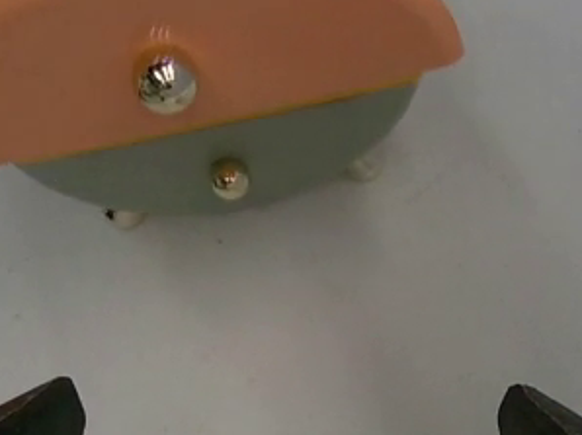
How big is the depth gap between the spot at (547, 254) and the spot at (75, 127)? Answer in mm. approximately 150 millimetres
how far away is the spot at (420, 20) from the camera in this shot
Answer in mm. approximately 278 millimetres
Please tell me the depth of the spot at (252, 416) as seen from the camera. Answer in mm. approximately 415 millimetres
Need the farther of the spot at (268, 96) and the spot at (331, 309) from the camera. the spot at (331, 309)
